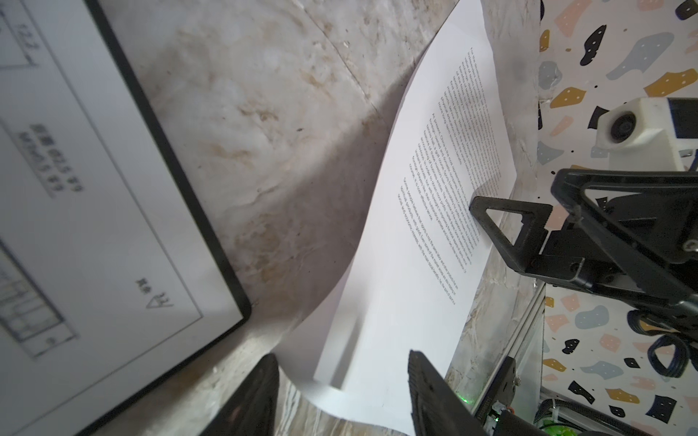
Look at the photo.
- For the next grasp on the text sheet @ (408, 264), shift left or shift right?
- Right, judging by the image.
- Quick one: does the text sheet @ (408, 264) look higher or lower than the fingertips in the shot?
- In the shot, the text sheet @ (408, 264) appears higher than the fingertips.
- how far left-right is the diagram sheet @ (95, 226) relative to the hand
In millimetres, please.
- My estimate is 72 millimetres to the left.
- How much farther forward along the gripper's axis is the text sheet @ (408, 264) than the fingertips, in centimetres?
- Around 8.5 centimetres forward.
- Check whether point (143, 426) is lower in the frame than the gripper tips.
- Yes.
